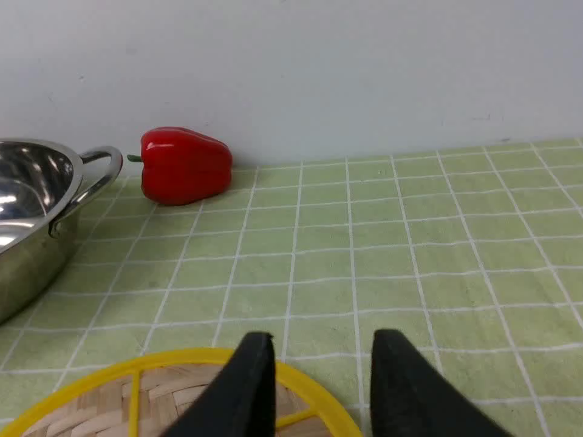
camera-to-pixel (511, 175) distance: 44.8 centimeters
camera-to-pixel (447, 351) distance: 29.6 centimeters
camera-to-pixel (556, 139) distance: 49.1 centimeters
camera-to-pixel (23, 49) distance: 49.4 centimeters
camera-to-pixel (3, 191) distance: 46.3 centimeters
